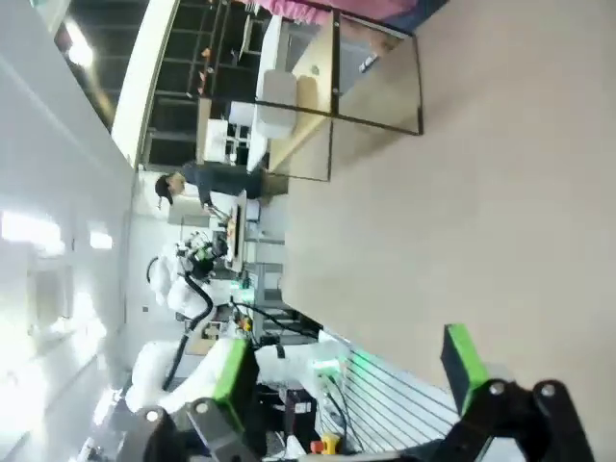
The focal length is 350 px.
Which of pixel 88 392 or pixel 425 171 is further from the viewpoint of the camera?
pixel 88 392

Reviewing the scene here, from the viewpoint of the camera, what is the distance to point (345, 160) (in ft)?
2.62

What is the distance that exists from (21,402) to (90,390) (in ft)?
6.10

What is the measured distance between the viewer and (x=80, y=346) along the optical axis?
3279 millimetres

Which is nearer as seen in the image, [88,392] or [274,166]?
[274,166]

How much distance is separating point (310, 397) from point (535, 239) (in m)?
2.21

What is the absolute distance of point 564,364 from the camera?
25.3 cm

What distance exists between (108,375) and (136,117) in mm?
4132

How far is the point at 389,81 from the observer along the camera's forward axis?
614mm

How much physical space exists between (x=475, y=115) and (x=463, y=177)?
0.09 m

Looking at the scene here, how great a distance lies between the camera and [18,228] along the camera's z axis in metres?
2.01

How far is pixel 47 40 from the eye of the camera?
1913 millimetres

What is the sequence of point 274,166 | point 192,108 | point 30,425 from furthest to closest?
point 192,108, point 30,425, point 274,166

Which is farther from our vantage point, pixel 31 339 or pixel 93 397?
pixel 93 397

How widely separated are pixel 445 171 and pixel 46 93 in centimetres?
307.4

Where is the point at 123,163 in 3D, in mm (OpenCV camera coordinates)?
(-2789, -1218, 4975)

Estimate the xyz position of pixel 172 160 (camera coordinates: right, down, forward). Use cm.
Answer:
(-223.7, -140.6, 578.1)

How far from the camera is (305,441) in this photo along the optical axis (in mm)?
2054

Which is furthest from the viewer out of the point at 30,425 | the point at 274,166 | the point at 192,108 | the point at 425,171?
the point at 192,108

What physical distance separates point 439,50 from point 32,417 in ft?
10.57

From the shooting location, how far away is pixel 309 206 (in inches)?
40.49

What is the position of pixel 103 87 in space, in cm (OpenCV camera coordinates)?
(-340.8, -265.5, 500.6)

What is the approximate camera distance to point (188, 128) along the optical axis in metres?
5.83
